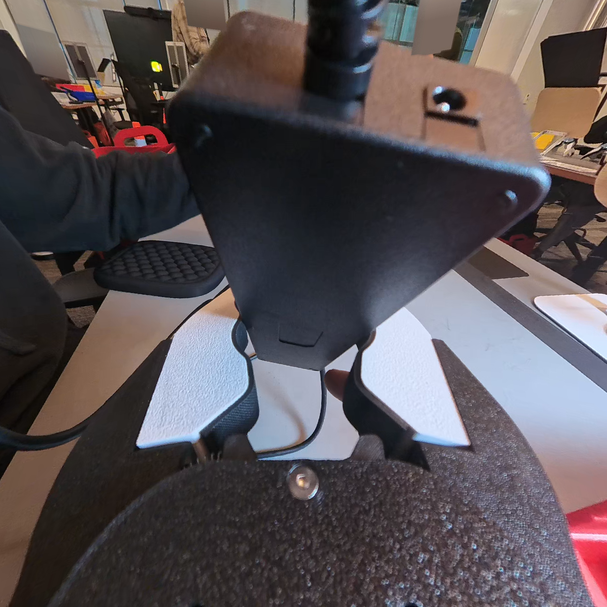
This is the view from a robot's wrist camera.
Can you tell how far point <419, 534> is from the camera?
Point <419, 534> sits about 4.3 cm away.
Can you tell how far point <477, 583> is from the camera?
Point <477, 583> sits about 3.8 cm away.
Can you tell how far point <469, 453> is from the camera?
Point <469, 453> sits about 5.8 cm away.
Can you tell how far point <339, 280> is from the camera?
Point <339, 280> sits about 6.4 cm away.
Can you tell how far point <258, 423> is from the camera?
Point <258, 423> sits about 22.9 cm away.
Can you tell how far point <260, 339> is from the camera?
Point <260, 339> sits about 11.4 cm away.
